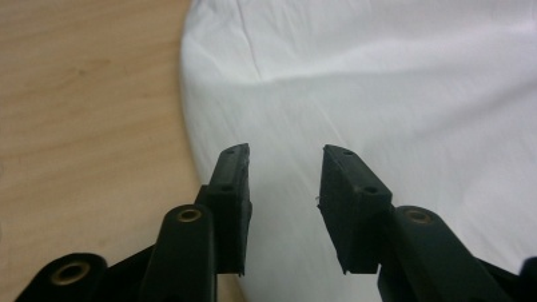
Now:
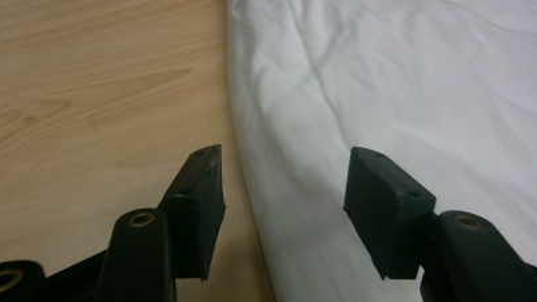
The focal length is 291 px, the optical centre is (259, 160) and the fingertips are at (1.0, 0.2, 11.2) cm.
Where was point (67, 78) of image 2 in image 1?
[107, 46]
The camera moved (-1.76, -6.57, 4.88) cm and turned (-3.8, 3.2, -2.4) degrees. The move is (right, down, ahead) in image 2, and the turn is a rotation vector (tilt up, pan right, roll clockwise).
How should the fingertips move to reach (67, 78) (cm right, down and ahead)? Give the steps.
Same point in image 1: (107, 46)
Lens distortion: small
Corrected for the turn = (107, 46) rotated by (3.8, -3.2, 2.4) degrees = (86, 12)
Shift in y = 12 - 78 = -66 px
Pixels from centre = 12 - 160 = -148 px
Depth = (focal length * move down - pixels from centre * move ahead) / shift = (291 * (-6.57) - (-148) * 4.88) / (-66) = (-1911.87 - (-722.24)) / (-66) = -1189.63 / (-66) = 18.0 cm
Right of the camera: about -12.0 cm
Down from the camera: about -5.2 cm
Offset = (right, down, depth) - fingertips = (-12.0, -5.2, 18.0) - (1.0, 0.2, 11.2) = (-13.0, -5.4, 6.8) cm
Between the fingers? no
